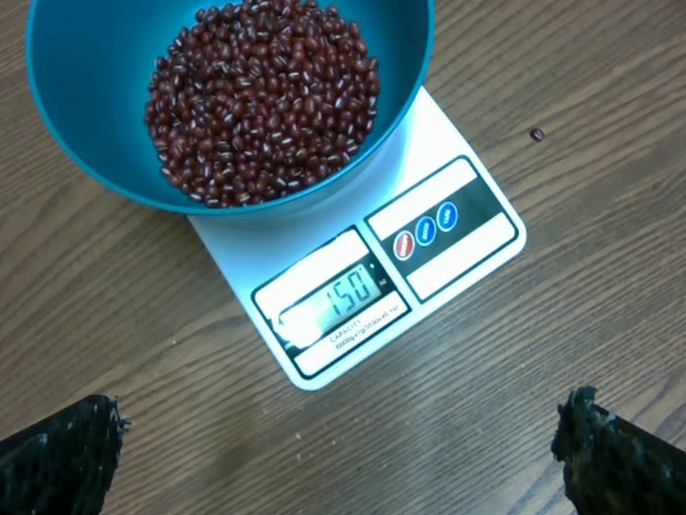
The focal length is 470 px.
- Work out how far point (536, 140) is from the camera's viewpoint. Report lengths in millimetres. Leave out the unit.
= 281
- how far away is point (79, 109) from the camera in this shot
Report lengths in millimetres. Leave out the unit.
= 201
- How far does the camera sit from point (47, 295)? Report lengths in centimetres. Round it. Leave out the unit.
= 27
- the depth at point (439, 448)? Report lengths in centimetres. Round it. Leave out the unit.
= 25
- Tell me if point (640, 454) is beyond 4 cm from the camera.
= Yes
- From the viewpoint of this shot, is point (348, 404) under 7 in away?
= No
